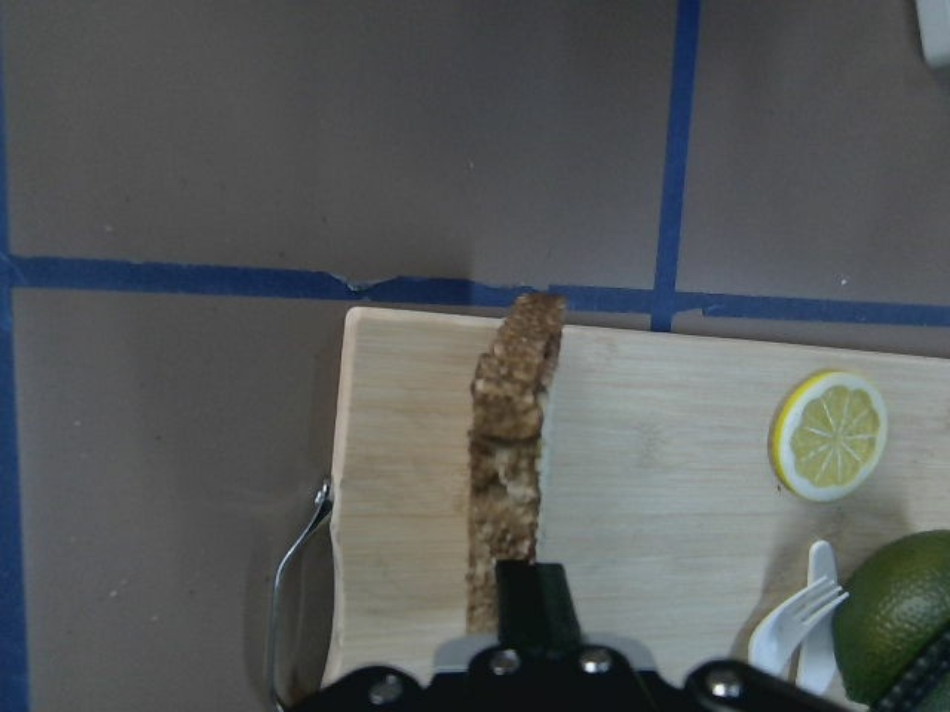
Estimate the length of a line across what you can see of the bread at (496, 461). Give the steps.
True size ≈ 1.8 cm
Edges: (470, 458), (539, 467)
Size in the image = √((539 − 470)² + (467 − 458)²) = 70 px
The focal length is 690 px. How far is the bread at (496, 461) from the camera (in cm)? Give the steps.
Distance = focal length × true size / size in the image = 690 × 1.8 / 70 = 17.7 cm
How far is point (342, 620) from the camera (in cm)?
25.1
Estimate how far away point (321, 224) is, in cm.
24.0
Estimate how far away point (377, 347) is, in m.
0.240
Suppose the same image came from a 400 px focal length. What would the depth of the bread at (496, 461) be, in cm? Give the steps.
Distance = focal length × true size / size in the image = 400 × 1.8 / 70 = 10.3 cm
